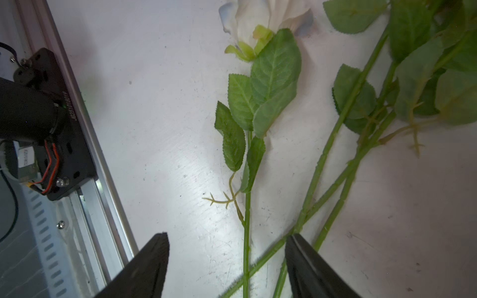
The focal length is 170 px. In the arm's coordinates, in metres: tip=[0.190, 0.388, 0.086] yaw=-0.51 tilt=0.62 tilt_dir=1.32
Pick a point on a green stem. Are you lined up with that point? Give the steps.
Green stem: at (249, 194)
Spot straight below the gripper: (245, 213)
Offset right in the image: about 0.005 m
Offset up in the image: about 0.019 m
Image right, in the arm's axes = (cos(yaw), sin(yaw)) = (cos(-0.51), sin(-0.51)) = (0.873, -0.488)
Image up, in the arm's axes = (-sin(yaw), cos(yaw)) = (0.488, 0.873)
Move = offset right * image right + offset up * image up = 0.005 * (0.873, -0.488) + 0.019 * (0.488, 0.873) = (0.014, 0.014) m
Goal = tip + move = (0.190, 0.388) + (0.014, 0.014) = (0.204, 0.402) m
Distance to move = sqrt(0.014^2 + 0.014^2) = 0.01980 m
Lined up (within 0.02 m)? 0.01980 < 0.02, so yes
